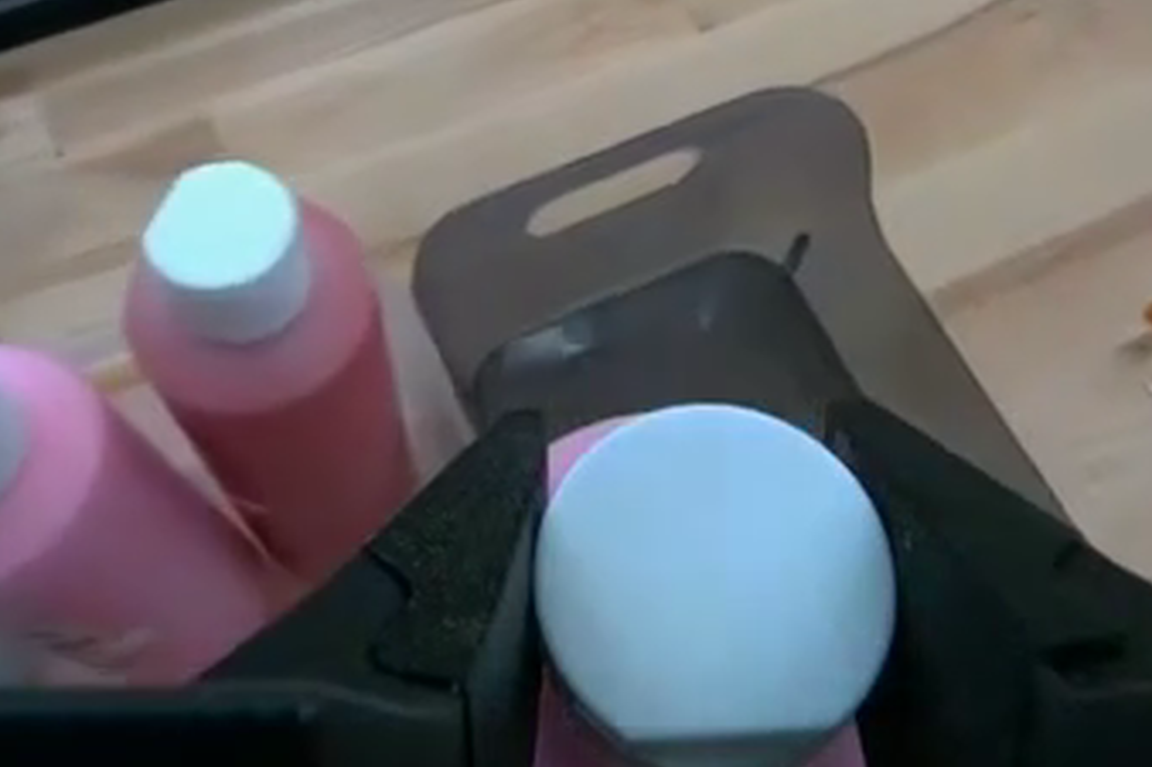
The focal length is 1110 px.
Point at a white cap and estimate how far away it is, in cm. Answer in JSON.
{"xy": [710, 560], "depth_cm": 7.9}
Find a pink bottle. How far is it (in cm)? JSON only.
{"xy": [22, 516], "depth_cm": 19.6}
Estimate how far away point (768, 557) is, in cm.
8.0
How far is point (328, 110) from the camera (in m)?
0.41
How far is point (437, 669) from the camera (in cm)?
6.0
